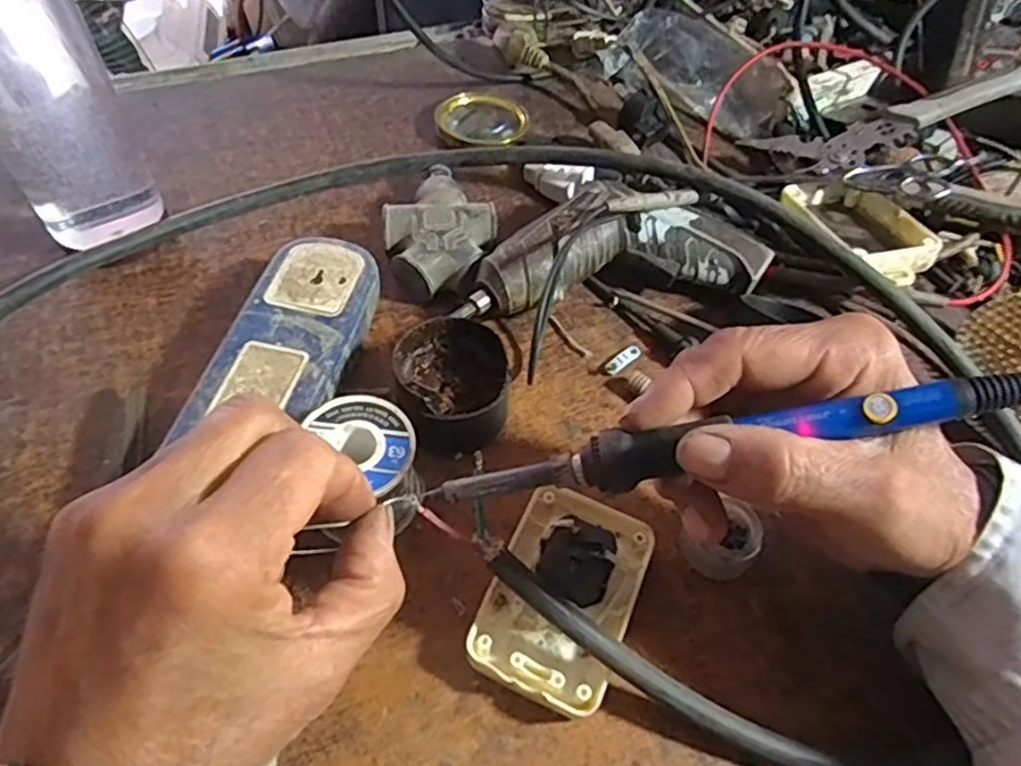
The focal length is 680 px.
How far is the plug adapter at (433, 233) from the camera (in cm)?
42.2
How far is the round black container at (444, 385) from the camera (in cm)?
35.3
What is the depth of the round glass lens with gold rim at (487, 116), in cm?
50.8
